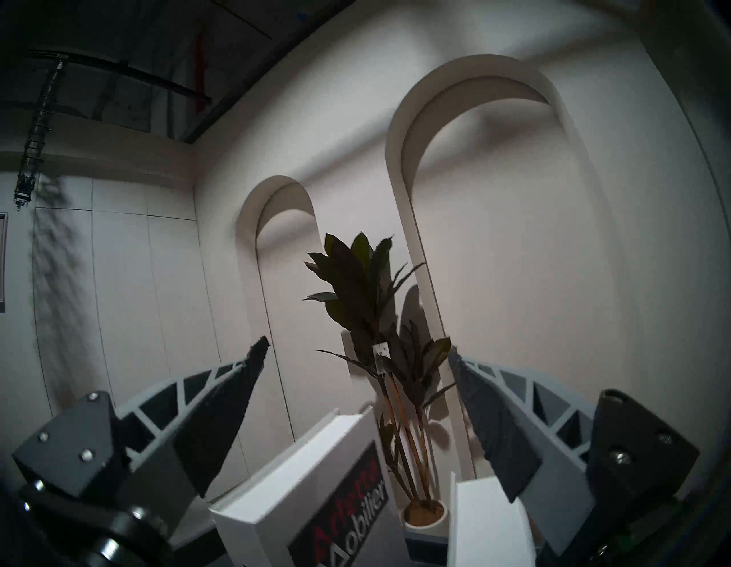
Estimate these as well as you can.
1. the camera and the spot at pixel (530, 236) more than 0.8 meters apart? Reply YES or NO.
YES
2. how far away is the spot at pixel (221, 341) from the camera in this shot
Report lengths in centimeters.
211.0 centimeters or so.
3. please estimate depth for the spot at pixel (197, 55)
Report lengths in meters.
The depth is 2.924 meters.
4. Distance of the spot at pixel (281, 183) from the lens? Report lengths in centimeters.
Maybe 186.1 centimeters.
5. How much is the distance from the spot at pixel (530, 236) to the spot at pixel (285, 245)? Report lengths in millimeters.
That's roughly 1507 millimeters.
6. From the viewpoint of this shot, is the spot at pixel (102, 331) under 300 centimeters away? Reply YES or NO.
YES
